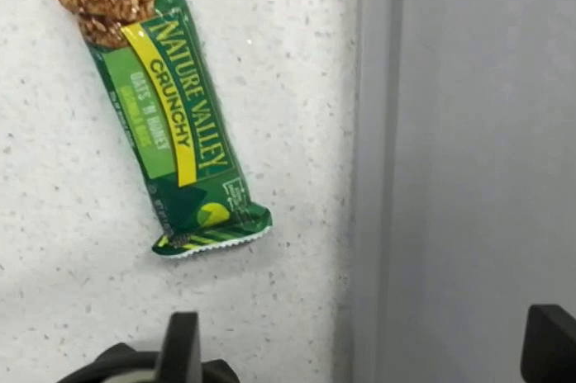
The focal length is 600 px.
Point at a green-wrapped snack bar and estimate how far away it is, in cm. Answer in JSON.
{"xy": [128, 6], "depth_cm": 23.2}
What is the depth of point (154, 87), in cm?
24.2
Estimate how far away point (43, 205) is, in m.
0.280
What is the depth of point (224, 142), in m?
0.252
